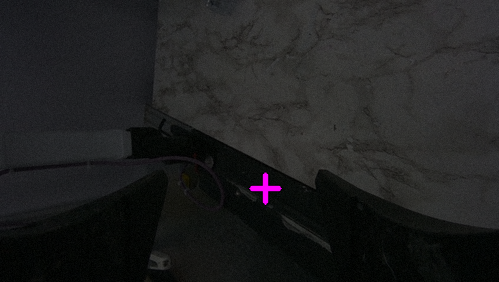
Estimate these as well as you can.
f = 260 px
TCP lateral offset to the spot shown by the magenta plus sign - right by 3.2 centimeters
